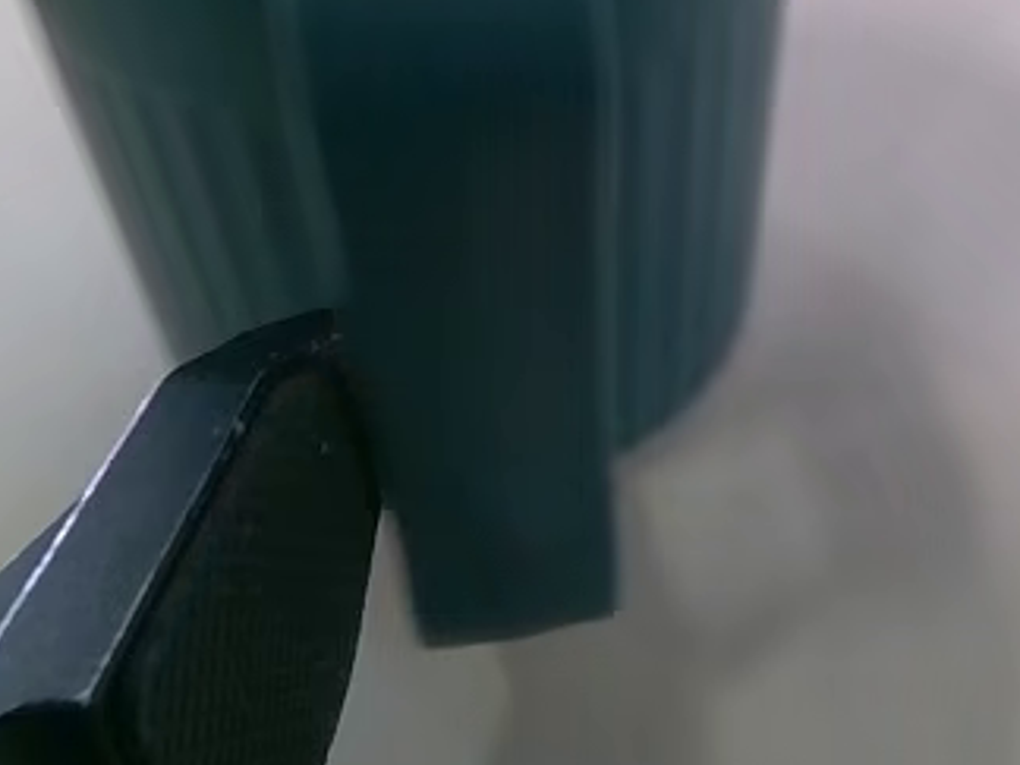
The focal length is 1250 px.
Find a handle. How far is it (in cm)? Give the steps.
Location: (461, 199)
Edge pixels: (336, 199), (610, 160)
Apparent span = sqrt((610 - 336)**2 + (199 - 160)**2) = 277 px
Actual span ~ 1.6 cm
Distance = focal length * actual span / apparent span = 1250 * 1.6 / 277 = 7.2 cm
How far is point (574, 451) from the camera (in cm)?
9.2
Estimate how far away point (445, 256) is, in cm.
7.4
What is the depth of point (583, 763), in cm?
10.3
